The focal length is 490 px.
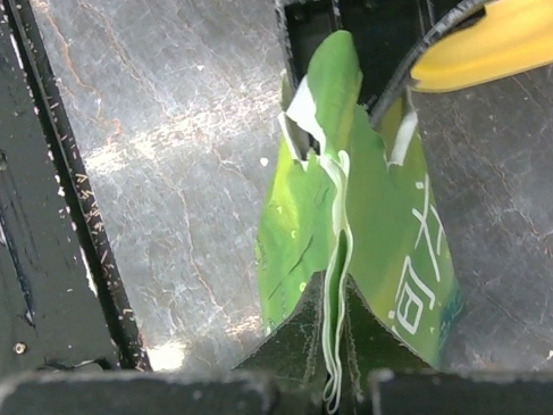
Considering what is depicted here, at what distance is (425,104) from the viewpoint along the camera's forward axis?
403 mm

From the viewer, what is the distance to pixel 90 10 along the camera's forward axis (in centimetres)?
45.6

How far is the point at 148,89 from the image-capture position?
0.44 metres

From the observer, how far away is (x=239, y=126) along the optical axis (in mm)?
429

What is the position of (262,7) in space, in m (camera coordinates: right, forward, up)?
(-0.010, 0.430, 0.171)

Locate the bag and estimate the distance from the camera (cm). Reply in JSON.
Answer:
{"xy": [395, 247], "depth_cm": 19.9}

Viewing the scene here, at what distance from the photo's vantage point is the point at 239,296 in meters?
0.42

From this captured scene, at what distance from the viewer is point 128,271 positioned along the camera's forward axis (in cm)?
43.9

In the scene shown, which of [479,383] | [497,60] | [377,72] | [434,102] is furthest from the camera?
[434,102]

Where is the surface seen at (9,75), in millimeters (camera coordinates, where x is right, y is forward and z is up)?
(-231, 465, 115)

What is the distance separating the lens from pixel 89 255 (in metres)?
0.45

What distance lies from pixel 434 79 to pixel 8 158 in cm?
36.8

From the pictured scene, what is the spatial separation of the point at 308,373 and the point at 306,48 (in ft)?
0.50

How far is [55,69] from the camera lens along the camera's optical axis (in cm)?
45.9

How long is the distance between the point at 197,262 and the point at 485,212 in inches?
9.76

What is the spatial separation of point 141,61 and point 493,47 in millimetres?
293

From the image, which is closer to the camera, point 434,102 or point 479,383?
point 479,383

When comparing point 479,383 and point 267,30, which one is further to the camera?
point 267,30
